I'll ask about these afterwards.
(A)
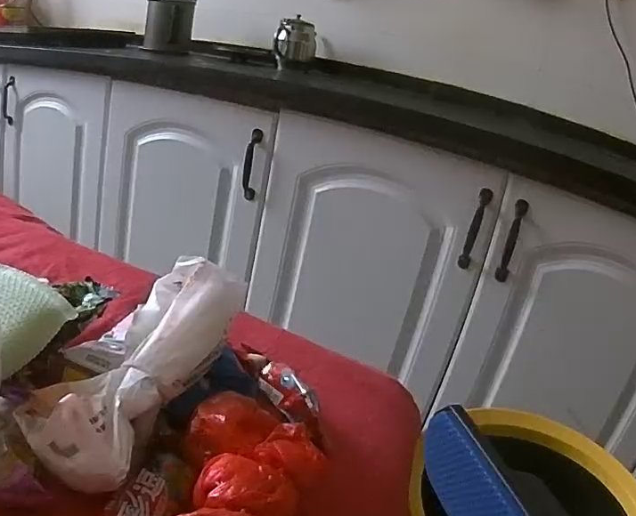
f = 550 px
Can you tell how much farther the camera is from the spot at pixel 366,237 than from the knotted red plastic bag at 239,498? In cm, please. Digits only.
68.5

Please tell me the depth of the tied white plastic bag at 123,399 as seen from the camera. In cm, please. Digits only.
26.9

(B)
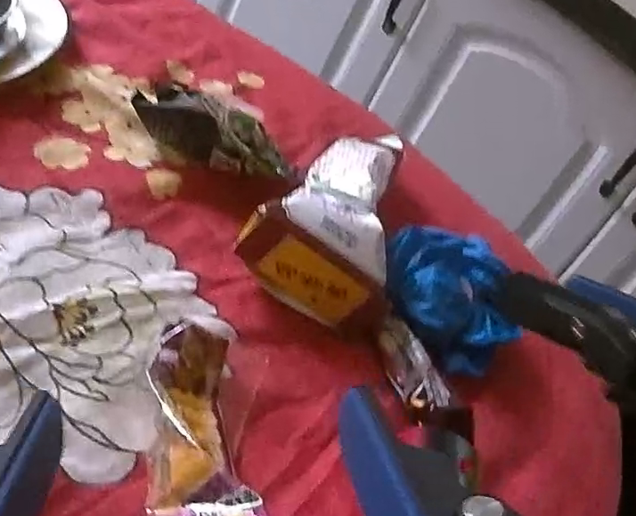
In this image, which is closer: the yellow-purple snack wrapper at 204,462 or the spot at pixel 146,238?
yellow-purple snack wrapper at 204,462

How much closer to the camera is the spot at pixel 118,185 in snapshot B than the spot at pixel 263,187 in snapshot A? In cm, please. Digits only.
76.8

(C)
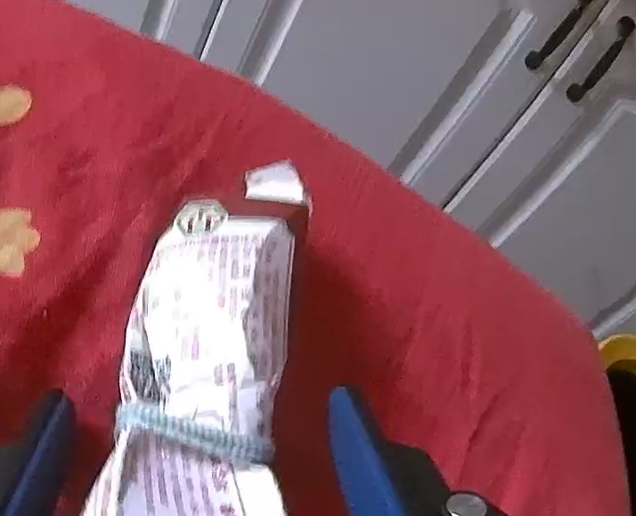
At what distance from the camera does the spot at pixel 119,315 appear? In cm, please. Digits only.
12.9

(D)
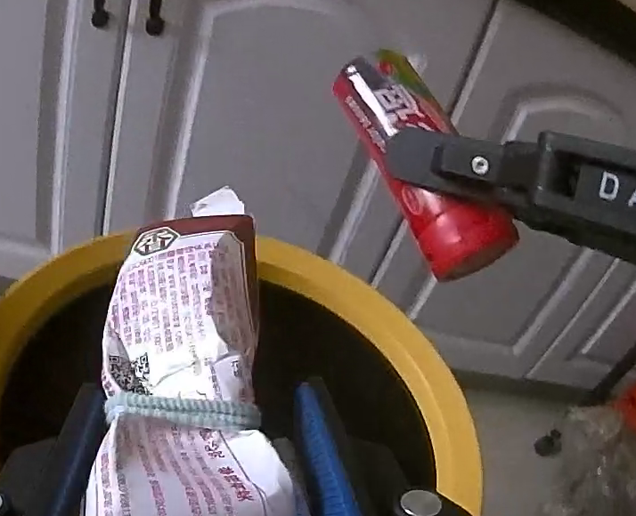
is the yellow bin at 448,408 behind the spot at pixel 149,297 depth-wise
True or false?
true

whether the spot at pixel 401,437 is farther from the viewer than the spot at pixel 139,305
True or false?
true

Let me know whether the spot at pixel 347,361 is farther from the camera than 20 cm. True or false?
true

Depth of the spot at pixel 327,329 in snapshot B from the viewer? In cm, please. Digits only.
20.6

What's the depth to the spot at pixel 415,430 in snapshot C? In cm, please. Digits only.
15.7

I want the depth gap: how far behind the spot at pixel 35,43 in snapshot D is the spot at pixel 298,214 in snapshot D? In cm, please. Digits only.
19.0

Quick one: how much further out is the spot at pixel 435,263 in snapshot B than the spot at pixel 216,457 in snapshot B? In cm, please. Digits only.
8.9

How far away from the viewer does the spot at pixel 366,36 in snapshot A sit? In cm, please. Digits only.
138.0

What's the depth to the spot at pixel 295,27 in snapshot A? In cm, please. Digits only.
129.8

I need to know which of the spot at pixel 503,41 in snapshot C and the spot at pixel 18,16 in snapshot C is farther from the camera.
spot at pixel 503,41 in snapshot C

